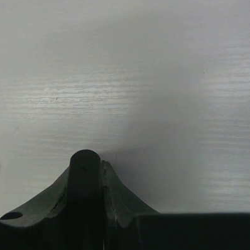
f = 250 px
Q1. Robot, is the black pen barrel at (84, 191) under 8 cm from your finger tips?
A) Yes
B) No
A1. A

